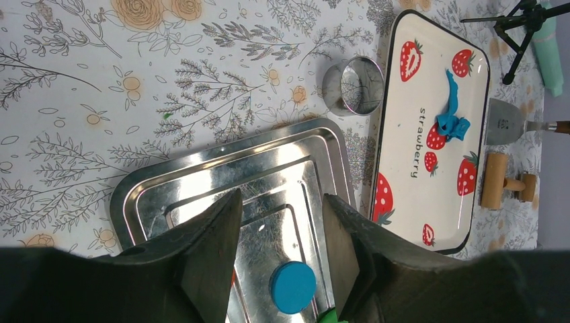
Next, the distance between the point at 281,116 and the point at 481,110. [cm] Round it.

41

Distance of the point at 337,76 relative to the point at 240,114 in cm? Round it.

12

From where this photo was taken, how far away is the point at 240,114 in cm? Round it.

30

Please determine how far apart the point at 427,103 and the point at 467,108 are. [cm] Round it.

12

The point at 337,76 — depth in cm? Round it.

33

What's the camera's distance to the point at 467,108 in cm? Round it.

51

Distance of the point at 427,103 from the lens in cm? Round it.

45

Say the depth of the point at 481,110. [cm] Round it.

52

